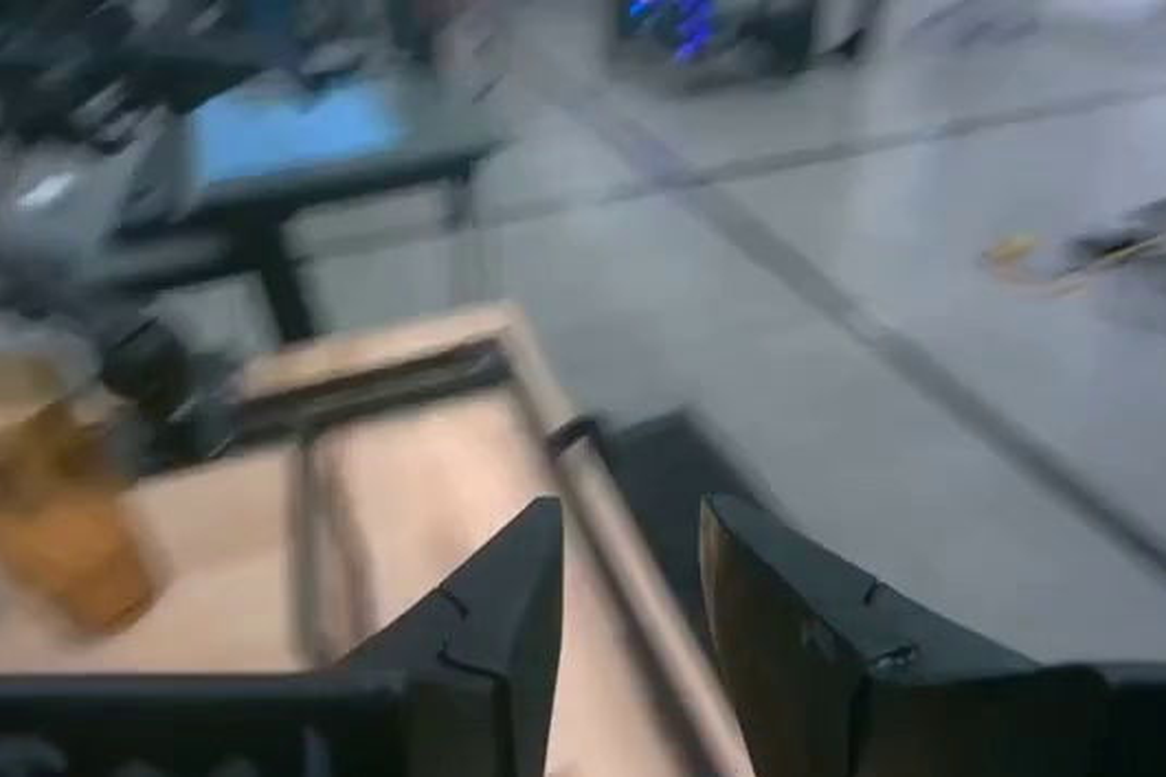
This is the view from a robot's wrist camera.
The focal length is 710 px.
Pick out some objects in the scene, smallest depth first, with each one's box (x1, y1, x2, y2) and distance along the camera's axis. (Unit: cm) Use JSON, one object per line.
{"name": "dark table", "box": [83, 72, 501, 345], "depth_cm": 93.8}
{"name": "blue sheet", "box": [191, 83, 404, 187], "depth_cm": 108.8}
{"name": "yellow object", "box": [988, 235, 1036, 266], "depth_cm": 266.9}

